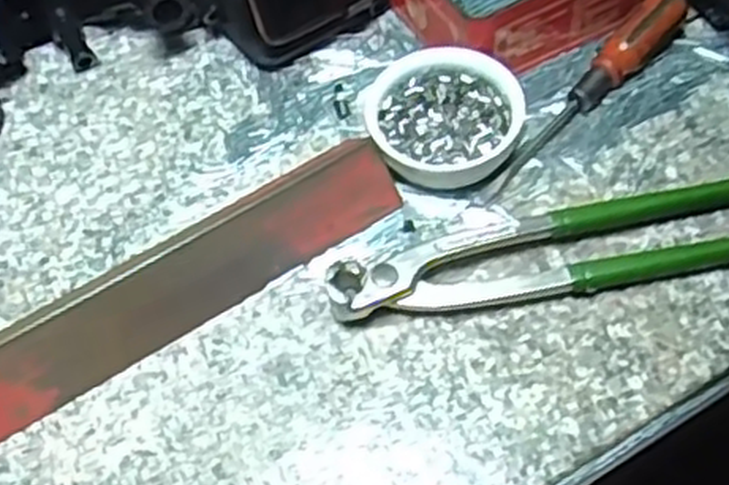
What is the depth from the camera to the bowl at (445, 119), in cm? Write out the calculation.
Edge pixels: (364, 118), (526, 118)
Physical size parallel to the image plane ≈ 7.8 cm
Size in pixels = 526 − 364 = 162 px
Focal length ≈ 910 px
Distance = focal length × physical size / size in pixels = 910 × 7.8 / 162 = 43.8 cm
